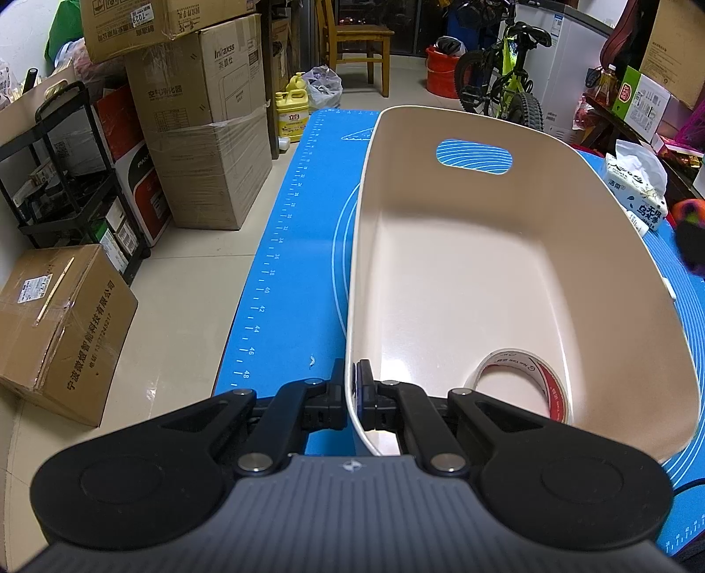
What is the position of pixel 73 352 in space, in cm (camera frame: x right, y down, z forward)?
(-60.7, 13.6, 51.1)

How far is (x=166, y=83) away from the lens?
58.9 centimetres

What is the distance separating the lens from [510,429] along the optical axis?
7.0 cm

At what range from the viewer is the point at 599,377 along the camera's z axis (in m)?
0.196

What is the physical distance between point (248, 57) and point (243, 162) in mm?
333

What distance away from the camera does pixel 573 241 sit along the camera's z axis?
25.4cm

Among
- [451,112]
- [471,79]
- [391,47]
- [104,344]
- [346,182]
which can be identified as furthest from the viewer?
[391,47]

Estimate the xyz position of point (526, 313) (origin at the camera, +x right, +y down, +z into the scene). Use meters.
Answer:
(0.155, 0.021, 0.266)

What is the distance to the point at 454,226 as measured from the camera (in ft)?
1.084

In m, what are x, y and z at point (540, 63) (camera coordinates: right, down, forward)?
(0.838, -1.012, 1.033)

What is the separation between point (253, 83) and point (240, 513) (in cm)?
108.3

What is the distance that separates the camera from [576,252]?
0.823ft

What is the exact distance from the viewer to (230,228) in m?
0.983

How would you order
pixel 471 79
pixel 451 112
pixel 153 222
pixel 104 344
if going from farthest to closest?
pixel 471 79, pixel 153 222, pixel 104 344, pixel 451 112

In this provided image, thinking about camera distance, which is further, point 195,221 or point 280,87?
point 280,87

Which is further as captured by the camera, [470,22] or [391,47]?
[391,47]

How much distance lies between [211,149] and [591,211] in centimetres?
84.1

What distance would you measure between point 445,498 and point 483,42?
2274mm

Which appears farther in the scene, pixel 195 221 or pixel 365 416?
pixel 195 221

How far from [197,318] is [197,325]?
21 millimetres

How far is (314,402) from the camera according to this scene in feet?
0.318

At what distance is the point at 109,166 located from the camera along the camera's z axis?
0.652 metres

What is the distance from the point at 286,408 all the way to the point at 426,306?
0.202m
